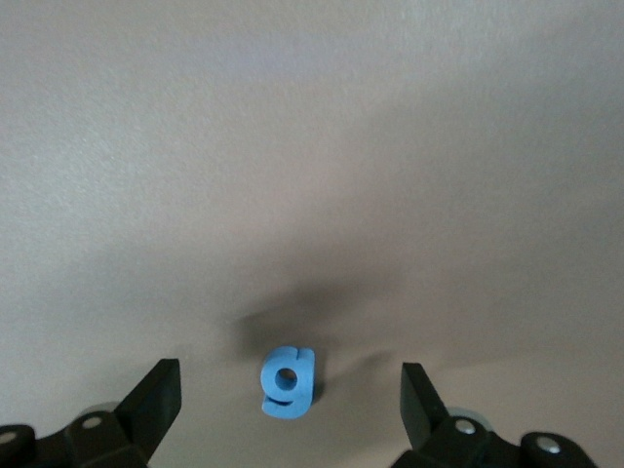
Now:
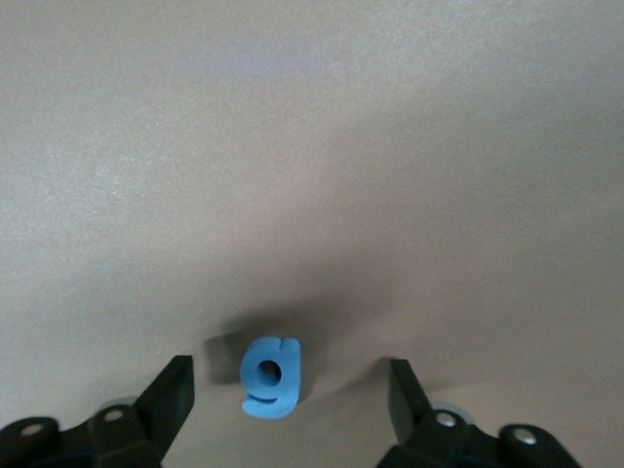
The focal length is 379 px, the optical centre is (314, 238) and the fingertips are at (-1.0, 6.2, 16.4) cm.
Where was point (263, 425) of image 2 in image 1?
[280, 422]
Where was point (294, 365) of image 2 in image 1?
[309, 371]
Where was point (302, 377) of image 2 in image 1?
[316, 374]
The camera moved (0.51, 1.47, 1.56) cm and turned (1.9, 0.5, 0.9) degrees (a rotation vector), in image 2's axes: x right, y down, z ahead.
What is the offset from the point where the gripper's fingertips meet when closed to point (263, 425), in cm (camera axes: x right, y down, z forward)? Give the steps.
In image 1: (280, 422)
Lens distortion: small
Corrected for the turn = (280, 422) rotated by (-1.9, -0.5, -0.9) degrees = (279, 438)
Shift in x = 279 − 263 = 16 px
Pixels from centre = 279 − 314 = -35 px
Depth = (focal length × move right − pixels from centre × move ahead) / shift = (379 × 0.51 − (-35) × 1.56) / 16 = (193.29 − (-54.6)) / 16 = 247.89 / 16 = 15.5 cm
Right of the camera = (x − centre x) × depth / focal length = (263 − 314) × 15.5 / 379 = -2.1 cm
Down from the camera = (y − centre y) × depth / focal length = (425 − 238) × 15.5 / 379 = 7.6 cm
From the fingertips = (right, down, depth) − fingertips = (-2.1, 7.6, 15.5) − (-1.0, 6.2, 16.4) = (-1.1, 1.4, -0.9) cm
Between the fingers? maybe
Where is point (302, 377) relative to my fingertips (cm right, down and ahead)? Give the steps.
In image 1: (316, 374)
Lens distortion: small
Corrected for the turn = (316, 374) rotated by (-1.9, -0.5, -0.9) degrees = (315, 388)
Shift in x = 315 − 302 = 13 px
Pixels from centre = 315 − 314 = 1 px
Depth = (focal length × move right − pixels from centre × move ahead) / shift = (379 × 0.51 − 1 × 1.56) / 13 = (193.29 − 1.56) / 13 = 191.73 / 13 = 14.7 cm
Right of the camera = (x − centre x) × depth / focal length = (302 − 314) × 14.7 / 379 = -0.5 cm
Down from the camera = (y − centre y) × depth / focal length = (377 − 238) × 14.7 / 379 = 5.4 cm
From the fingertips = (right, down, depth) − fingertips = (-0.5, 5.4, 14.7) − (-1.0, 6.2, 16.4) = (0.5, -0.8, -1.7) cm
Between the fingers? yes
